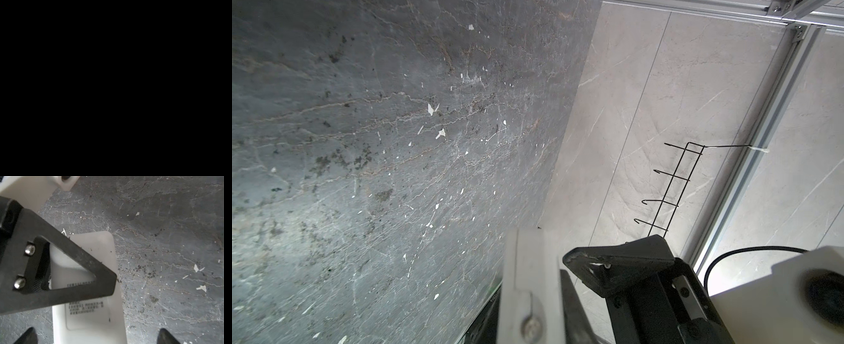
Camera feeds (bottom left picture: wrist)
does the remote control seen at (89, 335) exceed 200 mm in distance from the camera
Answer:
Nope
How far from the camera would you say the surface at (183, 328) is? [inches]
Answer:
8.8 in
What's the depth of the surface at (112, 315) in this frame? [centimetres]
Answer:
11.4 cm
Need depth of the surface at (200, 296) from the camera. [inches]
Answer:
8.5 in
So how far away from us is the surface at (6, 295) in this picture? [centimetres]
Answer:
9.1 cm
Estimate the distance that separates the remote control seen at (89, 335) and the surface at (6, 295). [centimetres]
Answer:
6.0 cm
